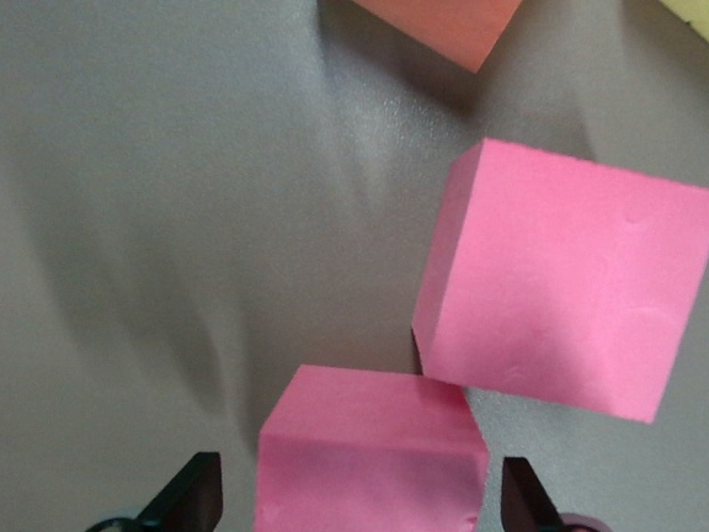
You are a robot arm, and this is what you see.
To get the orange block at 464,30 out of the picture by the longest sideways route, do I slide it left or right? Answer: Left
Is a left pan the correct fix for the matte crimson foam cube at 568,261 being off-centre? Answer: No
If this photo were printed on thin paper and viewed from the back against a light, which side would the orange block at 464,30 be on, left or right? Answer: Left
